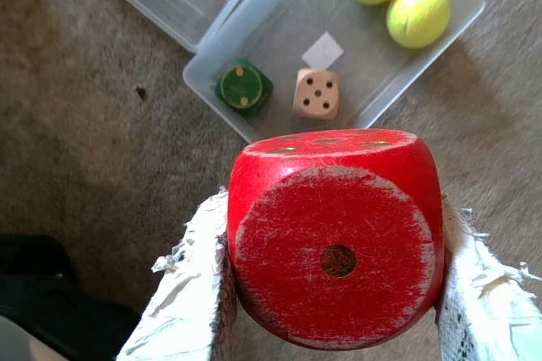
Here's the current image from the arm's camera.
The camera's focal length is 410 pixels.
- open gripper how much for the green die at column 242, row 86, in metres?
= 0.052
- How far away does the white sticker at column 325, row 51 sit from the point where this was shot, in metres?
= 0.480
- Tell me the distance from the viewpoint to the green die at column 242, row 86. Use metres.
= 0.439
